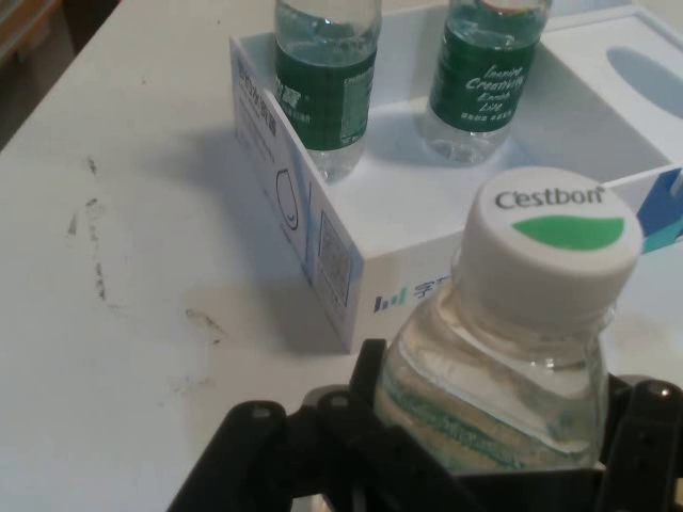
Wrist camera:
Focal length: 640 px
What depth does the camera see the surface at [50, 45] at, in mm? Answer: 873mm
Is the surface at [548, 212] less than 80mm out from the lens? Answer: no
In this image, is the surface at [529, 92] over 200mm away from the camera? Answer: yes
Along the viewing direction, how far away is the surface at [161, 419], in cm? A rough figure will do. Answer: 31cm
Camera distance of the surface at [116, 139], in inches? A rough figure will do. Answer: 17in
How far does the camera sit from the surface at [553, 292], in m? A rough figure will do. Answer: 0.13m
